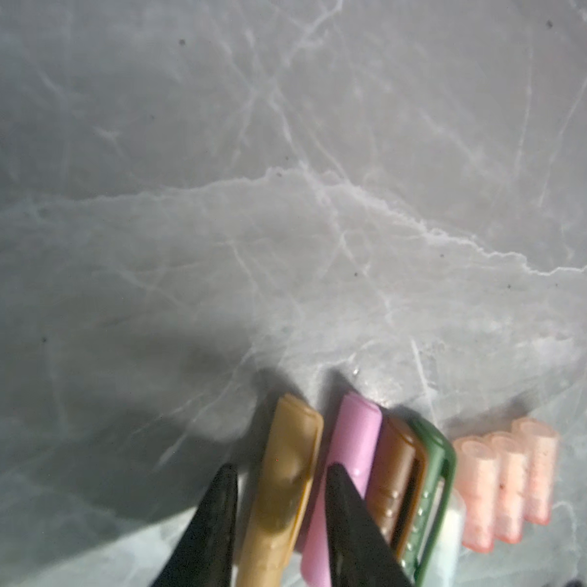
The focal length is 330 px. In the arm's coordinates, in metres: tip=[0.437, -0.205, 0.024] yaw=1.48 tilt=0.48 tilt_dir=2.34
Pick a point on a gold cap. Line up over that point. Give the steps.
Gold cap: pixel (283, 507)
Spot straight below the gripper: (281, 487)
Error right in the image ≈ -0.001 m
Error up in the image ≈ -0.005 m
Image right, in the arm's axes = (cos(yaw), sin(yaw)) = (cos(1.48), sin(1.48)) = (0.091, 0.996)
Image up, in the arm's axes = (-sin(yaw), cos(yaw)) = (-0.996, 0.091)
Move = error right · image right + error up · image up = -0.001 · (0.091, 0.996) + (-0.005) · (-0.996, 0.091) = (0.005, -0.001) m
New position = tip + move = (0.437, -0.205) + (0.005, -0.001) = (0.442, -0.206) m
Distance to move = √(0.005² + (-0.001)²) = 0.005 m
Lined up before moving (within 0.02 m)? 0.005 < 0.02, so yes
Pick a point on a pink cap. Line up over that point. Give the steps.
Pink cap: pixel (349, 451)
Spot straight below the gripper: (281, 487)
Error right in the image ≈ 0.020 m
Error up in the image ≈ 0.007 m
Image right, in the arm's axes = (cos(yaw), sin(yaw)) = (cos(1.48), sin(1.48)) = (0.091, 0.996)
Image up, in the arm's axes = (-sin(yaw), cos(yaw)) = (-0.996, 0.091)
Move = error right · image right + error up · image up = 0.020 · (0.091, 0.996) + 0.007 · (-0.996, 0.091) = (-0.005, 0.021) m
New position = tip + move = (0.437, -0.205) + (-0.005, 0.021) = (0.432, -0.184) m
Distance to move = √((-0.005)² + 0.021²) = 0.022 m
Lined up before moving (within 0.02 m)? 0.022 ≥ 0.02, so no
